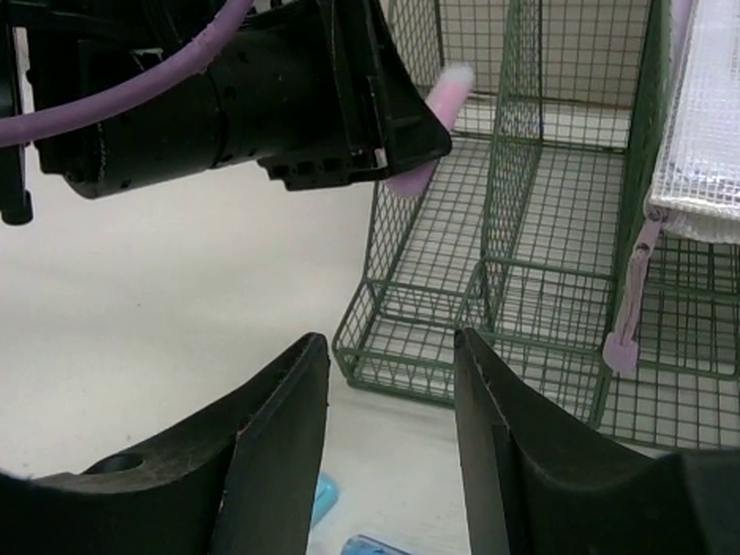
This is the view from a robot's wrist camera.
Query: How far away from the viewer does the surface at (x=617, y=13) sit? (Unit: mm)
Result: Depth: 580mm.
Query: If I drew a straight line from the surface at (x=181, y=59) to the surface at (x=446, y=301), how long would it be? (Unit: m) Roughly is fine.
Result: I'd say 0.33m.
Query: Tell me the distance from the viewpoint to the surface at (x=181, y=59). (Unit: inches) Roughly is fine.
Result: It's about 8in away.
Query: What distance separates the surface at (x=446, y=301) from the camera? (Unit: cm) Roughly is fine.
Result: That's 49cm.
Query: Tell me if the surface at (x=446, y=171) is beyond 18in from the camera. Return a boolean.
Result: True
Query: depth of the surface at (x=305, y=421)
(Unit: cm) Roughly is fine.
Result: The surface at (x=305, y=421) sits about 11cm away.
